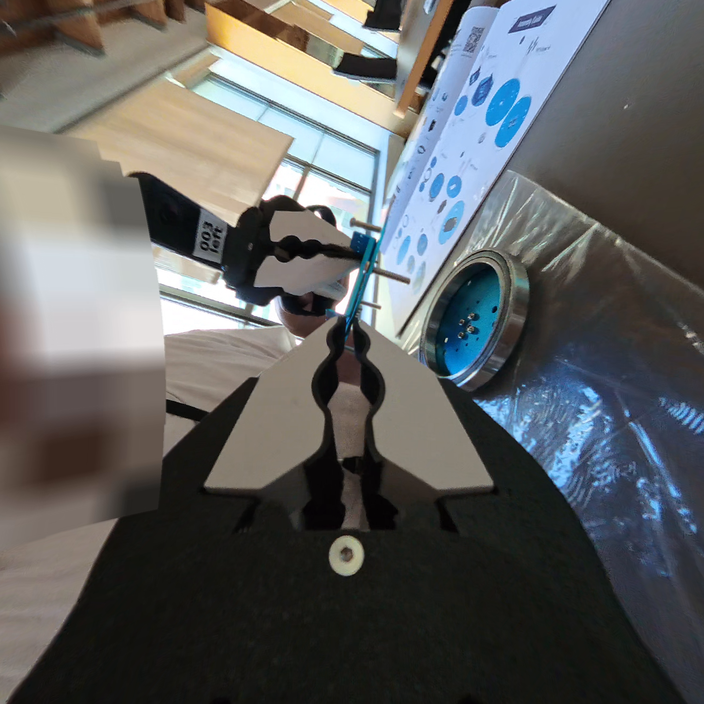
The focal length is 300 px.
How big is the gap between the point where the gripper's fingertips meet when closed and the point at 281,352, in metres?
0.309

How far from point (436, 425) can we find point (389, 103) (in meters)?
5.040

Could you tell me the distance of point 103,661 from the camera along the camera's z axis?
0.039m

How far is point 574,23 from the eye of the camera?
0.188 metres

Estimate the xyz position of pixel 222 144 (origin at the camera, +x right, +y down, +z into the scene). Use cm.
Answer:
(-121.3, -194.5, 277.1)

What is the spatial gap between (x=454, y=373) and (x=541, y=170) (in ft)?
0.439

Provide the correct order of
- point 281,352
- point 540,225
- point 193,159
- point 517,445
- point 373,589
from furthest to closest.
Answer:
point 193,159 > point 281,352 > point 540,225 > point 517,445 > point 373,589

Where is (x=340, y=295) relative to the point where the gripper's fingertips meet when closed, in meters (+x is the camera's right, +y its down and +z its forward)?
(-0.009, -0.031, 0.087)

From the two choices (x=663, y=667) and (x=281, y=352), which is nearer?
(x=663, y=667)

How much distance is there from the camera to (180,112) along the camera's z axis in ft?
9.046

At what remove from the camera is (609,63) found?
0.499 ft

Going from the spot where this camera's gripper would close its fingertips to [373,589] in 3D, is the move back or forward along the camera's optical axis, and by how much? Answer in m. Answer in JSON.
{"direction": "back", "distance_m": 0.106}

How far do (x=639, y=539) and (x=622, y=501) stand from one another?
1.0cm

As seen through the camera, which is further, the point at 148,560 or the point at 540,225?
the point at 540,225

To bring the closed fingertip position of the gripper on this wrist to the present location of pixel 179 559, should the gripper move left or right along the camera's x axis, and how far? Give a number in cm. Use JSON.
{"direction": "left", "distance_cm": 3.0}

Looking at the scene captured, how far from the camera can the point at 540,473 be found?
2.63 inches

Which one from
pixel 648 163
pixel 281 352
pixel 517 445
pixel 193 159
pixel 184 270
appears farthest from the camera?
pixel 193 159

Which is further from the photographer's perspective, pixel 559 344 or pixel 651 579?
pixel 559 344

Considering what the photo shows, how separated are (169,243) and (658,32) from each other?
0.987 ft

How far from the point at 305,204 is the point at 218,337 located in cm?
330.2

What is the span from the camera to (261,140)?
305.0 centimetres

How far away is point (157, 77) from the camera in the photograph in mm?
2805

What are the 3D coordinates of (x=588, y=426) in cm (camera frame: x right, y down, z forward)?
(8.8, 2.8, 11.0)

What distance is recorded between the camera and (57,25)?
7.852 ft

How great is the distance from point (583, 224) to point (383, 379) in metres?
0.127

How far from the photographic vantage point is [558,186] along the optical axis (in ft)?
0.527

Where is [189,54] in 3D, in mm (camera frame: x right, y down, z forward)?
(-1767, -3226, 3202)
